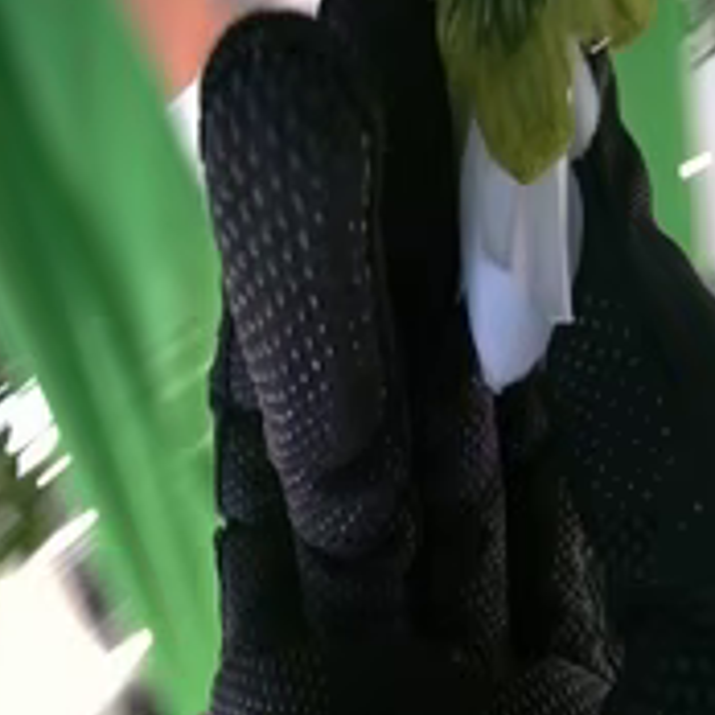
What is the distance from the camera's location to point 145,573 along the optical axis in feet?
5.12

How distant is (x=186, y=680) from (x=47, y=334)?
0.77 metres

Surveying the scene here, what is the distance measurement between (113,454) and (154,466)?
0.370 feet

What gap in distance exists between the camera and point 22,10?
3.814ft

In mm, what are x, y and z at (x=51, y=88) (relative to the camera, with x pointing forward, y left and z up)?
(1201, 740, 367)

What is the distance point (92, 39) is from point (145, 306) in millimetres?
397

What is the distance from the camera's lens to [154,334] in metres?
1.39

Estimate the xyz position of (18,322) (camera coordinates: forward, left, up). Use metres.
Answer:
(1.292, 0.883, 0.051)

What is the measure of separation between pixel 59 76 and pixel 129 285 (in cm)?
32.2

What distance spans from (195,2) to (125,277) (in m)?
0.82

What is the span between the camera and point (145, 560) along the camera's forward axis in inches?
61.09

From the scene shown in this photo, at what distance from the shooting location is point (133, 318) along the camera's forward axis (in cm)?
136.6

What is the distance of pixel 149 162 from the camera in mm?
1257

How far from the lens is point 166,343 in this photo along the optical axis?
55.03 inches

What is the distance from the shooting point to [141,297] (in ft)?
4.44

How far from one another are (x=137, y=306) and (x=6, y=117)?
1.224 ft

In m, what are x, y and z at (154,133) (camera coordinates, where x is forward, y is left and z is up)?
(1.237, 0.514, 0.320)

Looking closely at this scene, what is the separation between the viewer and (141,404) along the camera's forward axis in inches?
56.45
